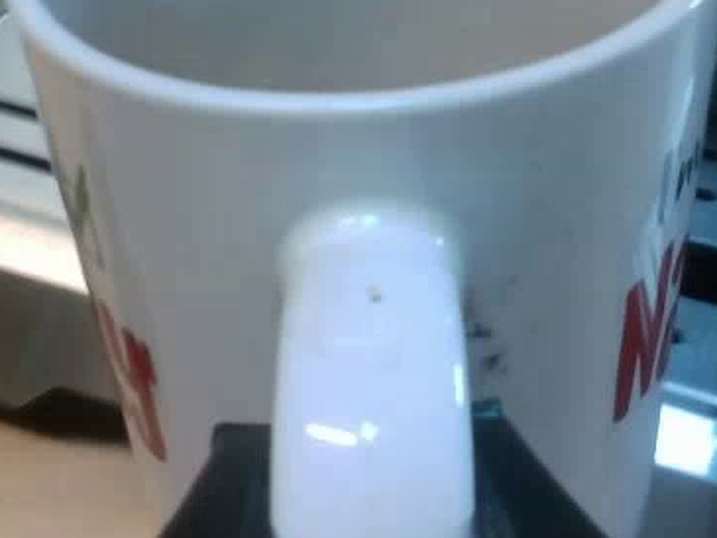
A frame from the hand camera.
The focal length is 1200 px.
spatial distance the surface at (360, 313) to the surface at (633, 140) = 4 centimeters
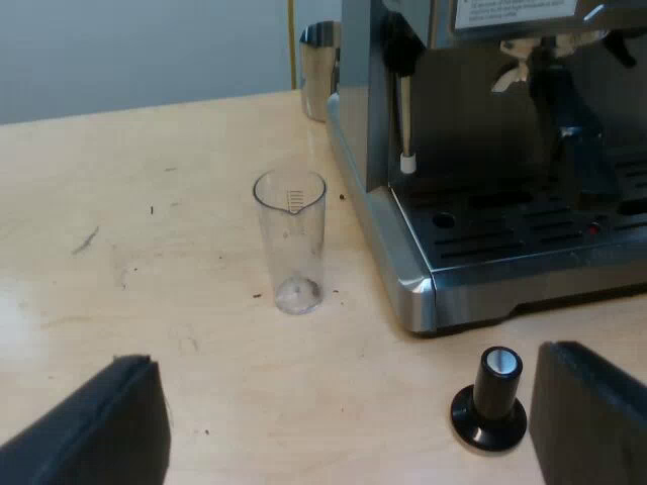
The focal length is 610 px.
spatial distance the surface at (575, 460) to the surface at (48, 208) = 60 centimeters
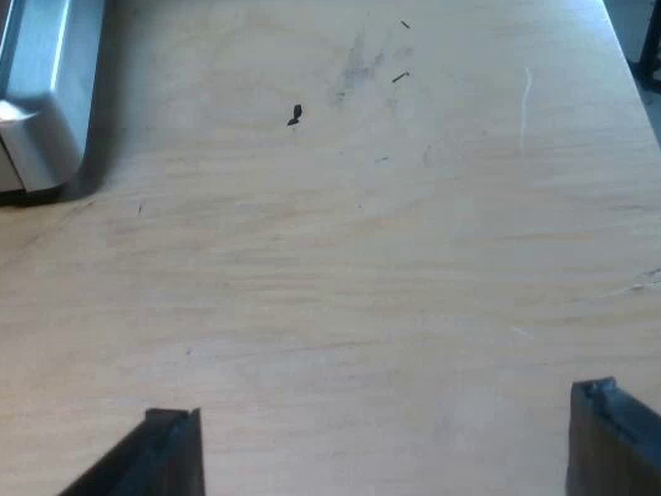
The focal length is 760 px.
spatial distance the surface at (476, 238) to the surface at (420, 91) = 9 centimeters
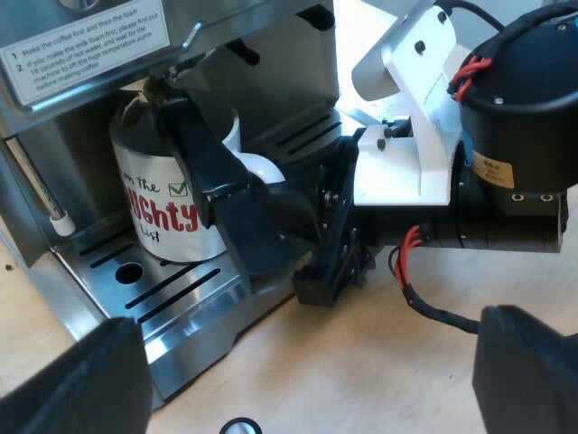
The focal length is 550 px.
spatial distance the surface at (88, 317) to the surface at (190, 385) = 9 centimeters
